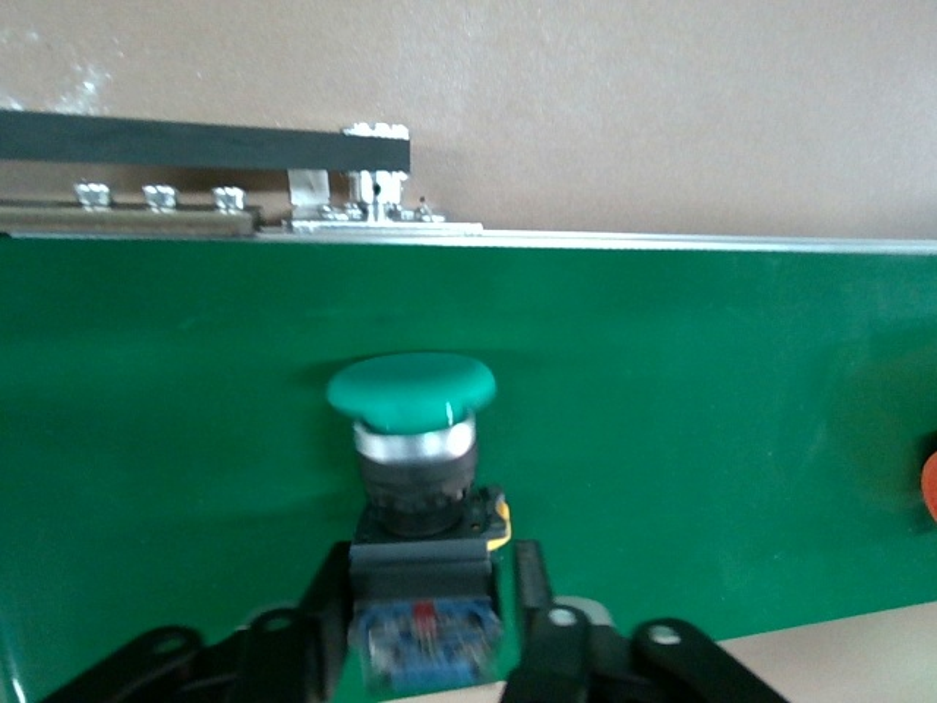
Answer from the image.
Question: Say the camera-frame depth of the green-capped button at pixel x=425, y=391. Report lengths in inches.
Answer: Approximately 5.2 inches

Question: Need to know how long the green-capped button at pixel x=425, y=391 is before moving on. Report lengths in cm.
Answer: Approximately 4.1 centimetres

